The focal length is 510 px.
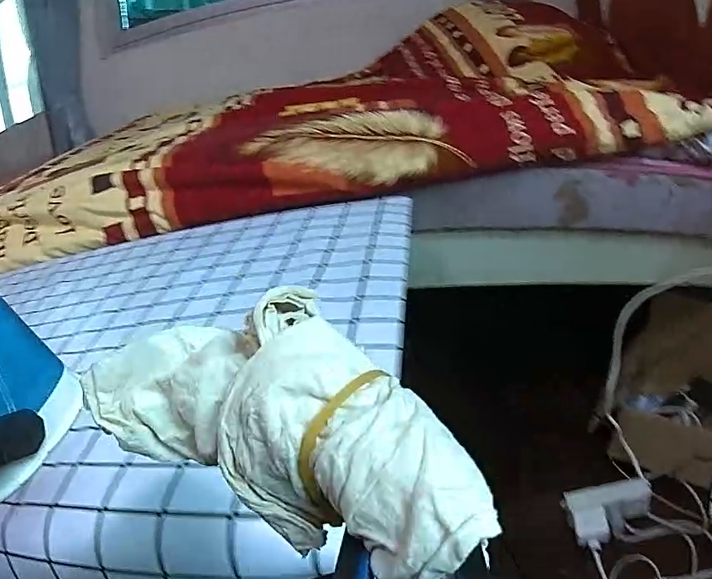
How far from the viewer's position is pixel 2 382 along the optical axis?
0.165 m

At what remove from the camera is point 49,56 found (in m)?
1.835

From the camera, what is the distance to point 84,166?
923 millimetres

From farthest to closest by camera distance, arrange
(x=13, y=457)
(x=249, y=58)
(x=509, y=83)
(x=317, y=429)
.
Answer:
(x=249, y=58), (x=509, y=83), (x=13, y=457), (x=317, y=429)

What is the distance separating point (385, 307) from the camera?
16.59 inches

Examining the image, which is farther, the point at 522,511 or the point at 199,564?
the point at 522,511

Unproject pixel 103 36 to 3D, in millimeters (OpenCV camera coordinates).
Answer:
(-1187, -1260, 1980)

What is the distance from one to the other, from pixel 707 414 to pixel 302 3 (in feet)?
6.735

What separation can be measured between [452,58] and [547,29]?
30.1 cm

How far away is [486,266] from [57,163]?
1.272 meters

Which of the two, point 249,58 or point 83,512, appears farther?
point 249,58

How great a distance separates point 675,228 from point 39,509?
35.04 inches

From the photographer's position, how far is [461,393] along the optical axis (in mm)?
964

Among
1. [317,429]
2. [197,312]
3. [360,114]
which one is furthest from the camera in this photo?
[360,114]

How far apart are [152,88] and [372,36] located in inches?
38.74

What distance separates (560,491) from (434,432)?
0.740 m

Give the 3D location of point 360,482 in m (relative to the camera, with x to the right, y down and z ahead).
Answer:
(0.001, 0.038, 0.097)

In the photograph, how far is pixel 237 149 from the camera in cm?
76.6

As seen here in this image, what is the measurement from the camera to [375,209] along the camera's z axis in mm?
659

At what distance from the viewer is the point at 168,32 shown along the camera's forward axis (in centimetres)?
198.6

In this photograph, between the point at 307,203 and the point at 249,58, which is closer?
the point at 307,203

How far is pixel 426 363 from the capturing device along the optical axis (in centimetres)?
106.7

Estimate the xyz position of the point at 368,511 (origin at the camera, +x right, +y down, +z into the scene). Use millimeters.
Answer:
(2, 44, 94)
